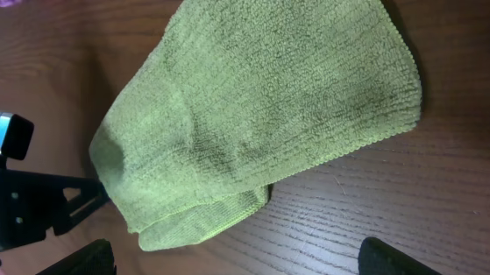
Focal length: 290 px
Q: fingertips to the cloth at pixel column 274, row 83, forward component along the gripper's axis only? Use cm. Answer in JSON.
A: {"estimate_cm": 10.8}
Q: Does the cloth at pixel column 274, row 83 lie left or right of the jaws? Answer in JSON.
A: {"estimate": "right"}
